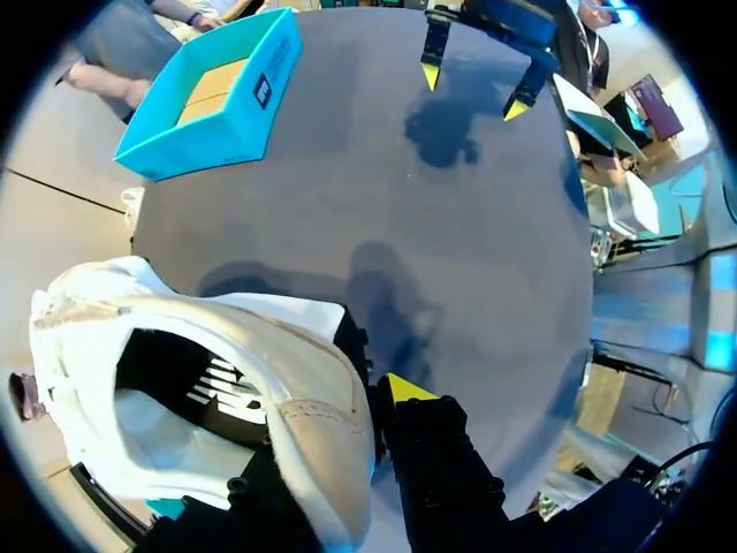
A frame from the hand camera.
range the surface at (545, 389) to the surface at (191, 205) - 735 mm
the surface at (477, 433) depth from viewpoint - 326 mm
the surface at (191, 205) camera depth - 349 mm
